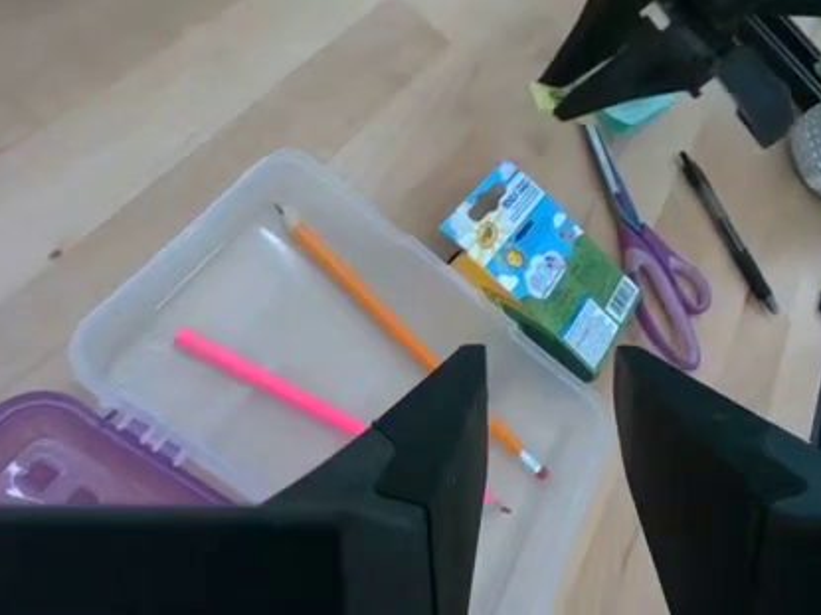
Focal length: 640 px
From the fingertips, how would one move along the gripper's axes to arrive at the pink pencil at (x=285, y=388) in millimetres? Answer in a sentence. The hand-frame displacement from the fingertips to the pink pencil at (x=285, y=388) is 102 mm left, 90 mm down and 146 mm forward.
can u tell if the orange pencil at (x=392, y=331) is left or right of gripper
Answer in a sentence. To reach the orange pencil at (x=392, y=331), the hand has to go left.
camera to the orange pencil at (x=392, y=331) distance pls
I need it in millimetres. Answer in a sentence. The camera is separated from the orange pencil at (x=392, y=331) by 317 mm.
